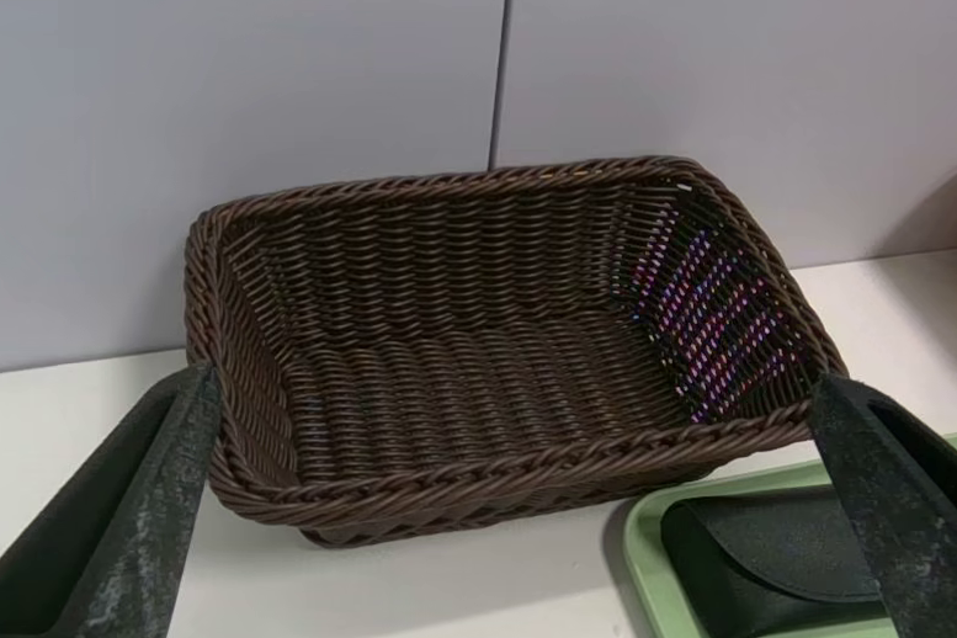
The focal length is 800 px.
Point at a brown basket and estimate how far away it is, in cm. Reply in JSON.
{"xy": [504, 343], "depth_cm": 49.4}
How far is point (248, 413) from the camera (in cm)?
37.8
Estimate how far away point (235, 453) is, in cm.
33.0
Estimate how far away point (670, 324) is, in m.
0.481
